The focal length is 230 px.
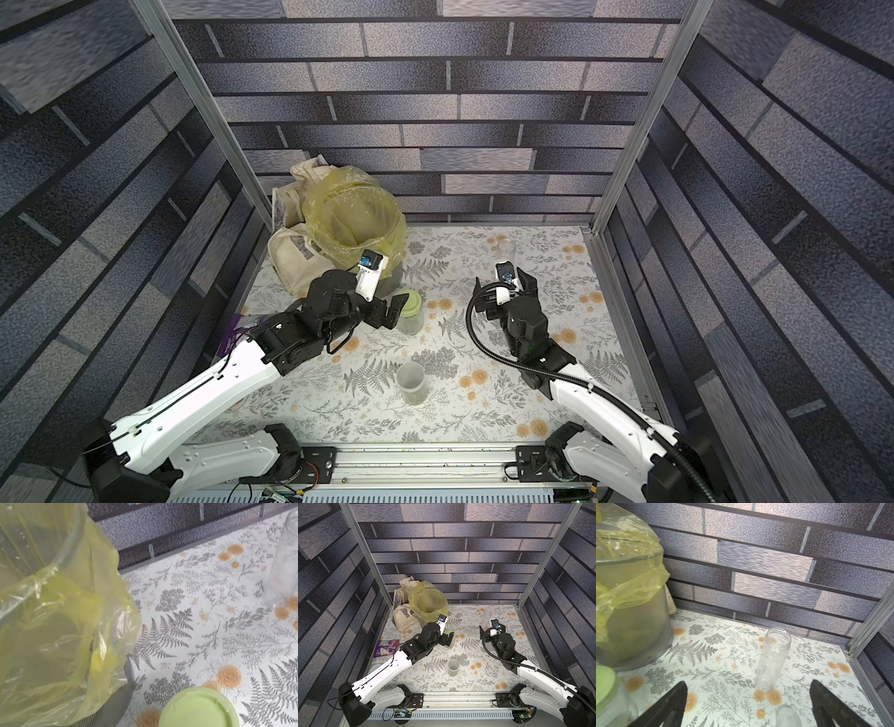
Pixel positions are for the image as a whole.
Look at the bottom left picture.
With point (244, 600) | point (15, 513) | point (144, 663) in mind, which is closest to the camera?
point (15, 513)

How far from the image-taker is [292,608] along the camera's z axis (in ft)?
1.415

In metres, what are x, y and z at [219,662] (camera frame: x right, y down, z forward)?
(0.128, 0.079, 0.396)

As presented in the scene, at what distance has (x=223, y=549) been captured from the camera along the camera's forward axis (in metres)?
0.577

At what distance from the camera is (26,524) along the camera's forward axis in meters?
0.312

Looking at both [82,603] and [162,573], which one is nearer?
[82,603]

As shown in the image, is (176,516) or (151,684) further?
(176,516)

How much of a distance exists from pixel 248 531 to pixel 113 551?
485 mm

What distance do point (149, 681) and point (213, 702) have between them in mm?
187

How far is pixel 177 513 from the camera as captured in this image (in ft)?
1.911

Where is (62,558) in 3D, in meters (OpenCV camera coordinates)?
(-0.057, -0.036, 0.181)

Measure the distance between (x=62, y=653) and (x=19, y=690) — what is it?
34 millimetres

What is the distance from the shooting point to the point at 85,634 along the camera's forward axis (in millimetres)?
190

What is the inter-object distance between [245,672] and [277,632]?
107 millimetres

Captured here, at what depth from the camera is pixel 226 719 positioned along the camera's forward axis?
0.706 ft

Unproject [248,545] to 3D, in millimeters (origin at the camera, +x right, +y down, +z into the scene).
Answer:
(261, -170, 573)

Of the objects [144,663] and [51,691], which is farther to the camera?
[144,663]

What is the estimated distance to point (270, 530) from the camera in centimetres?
59.5

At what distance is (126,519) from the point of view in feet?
1.811

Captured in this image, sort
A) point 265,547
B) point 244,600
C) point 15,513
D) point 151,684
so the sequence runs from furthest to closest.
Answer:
point 265,547, point 244,600, point 151,684, point 15,513

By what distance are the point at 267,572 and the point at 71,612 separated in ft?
1.547

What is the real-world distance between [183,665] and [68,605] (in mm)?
272

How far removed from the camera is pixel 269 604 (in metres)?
0.451
